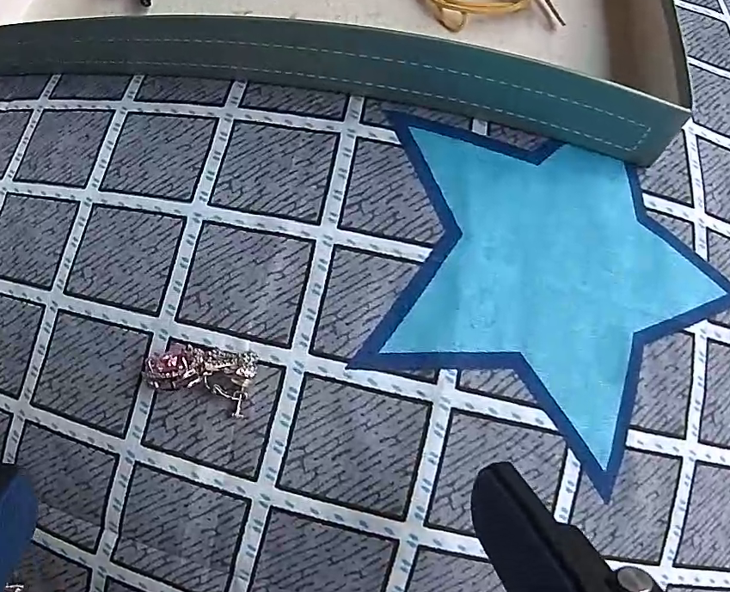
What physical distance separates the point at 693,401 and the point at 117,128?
219 millimetres

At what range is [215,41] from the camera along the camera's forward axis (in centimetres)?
15.4

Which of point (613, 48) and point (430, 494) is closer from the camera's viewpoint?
point (430, 494)

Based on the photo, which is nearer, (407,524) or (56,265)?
(407,524)

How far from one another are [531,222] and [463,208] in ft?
0.074

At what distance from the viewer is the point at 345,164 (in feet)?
0.545

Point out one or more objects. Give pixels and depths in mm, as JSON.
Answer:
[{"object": "large blue star", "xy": [534, 284], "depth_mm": 155}, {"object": "small pink-stoned brooch", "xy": [203, 375], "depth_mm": 147}, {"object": "teal jewelry tray", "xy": [310, 57], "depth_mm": 156}]

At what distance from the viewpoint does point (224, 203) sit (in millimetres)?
163

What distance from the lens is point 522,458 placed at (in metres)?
0.141

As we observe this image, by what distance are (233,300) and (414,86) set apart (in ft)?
0.291

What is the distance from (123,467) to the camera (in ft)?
0.457

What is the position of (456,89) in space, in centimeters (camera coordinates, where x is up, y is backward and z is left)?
(6.4, -15.7, -3.1)

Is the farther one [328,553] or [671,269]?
[671,269]

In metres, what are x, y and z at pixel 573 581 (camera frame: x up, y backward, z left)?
(-0.044, -0.072, -0.036)

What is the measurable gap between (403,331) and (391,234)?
30mm

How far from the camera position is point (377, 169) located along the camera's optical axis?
0.166 metres

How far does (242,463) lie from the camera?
0.461 ft

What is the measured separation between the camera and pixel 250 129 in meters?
0.171
